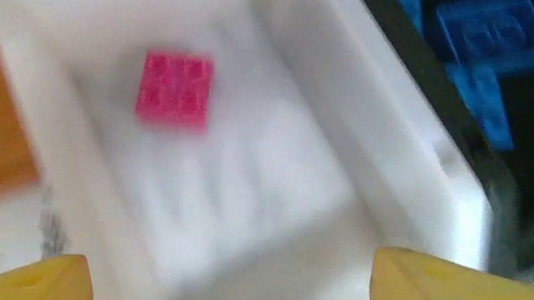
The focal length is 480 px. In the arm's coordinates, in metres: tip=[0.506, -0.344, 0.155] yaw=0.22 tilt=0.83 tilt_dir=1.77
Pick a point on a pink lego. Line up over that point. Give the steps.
Pink lego: pixel (174, 80)
Where the gripper would land: (222, 283)
Gap right in the image ≈ -0.021 m
Gap up in the image ≈ 0.086 m
Image right, in the arm's axes = (cos(yaw), sin(yaw)) = (cos(0.22), sin(0.22)) = (0.976, 0.218)
Image up, in the arm's axes = (-sin(yaw), cos(yaw)) = (-0.218, 0.976)
Move = gap right * image right + gap up * image up = -0.021 * (0.976, 0.218) + 0.086 * (-0.218, 0.976) = (-0.039, 0.079) m
New position = tip + move = (0.506, -0.344) + (-0.039, 0.079) = (0.467, -0.265) m
Distance to move = sqrt((-0.039)^2 + 0.079^2) = 0.088 m
Lined up to begin with (within 0.02 m)? 0.088 >= 0.02, so no
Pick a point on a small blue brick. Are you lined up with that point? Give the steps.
Small blue brick: pixel (496, 31)
Where the gripper would land: (222, 283)
Gap right in the image ≈ 0.130 m
Gap up in the image ≈ 0.109 m
Image right, in the arm's axes = (cos(yaw), sin(yaw)) = (cos(0.22), sin(0.22)) = (0.976, 0.218)
Image up, in the arm's axes = (-sin(yaw), cos(yaw)) = (-0.218, 0.976)
Move = gap right * image right + gap up * image up = 0.130 * (0.976, 0.218) + 0.109 * (-0.218, 0.976) = (0.103, 0.135) m
New position = tip + move = (0.506, -0.344) + (0.103, 0.135) = (0.609, -0.209) m
Distance to move = sqrt(0.103^2 + 0.135^2) = 0.170 m
Lined up (within 0.02 m)? 0.170 >= 0.02, so no
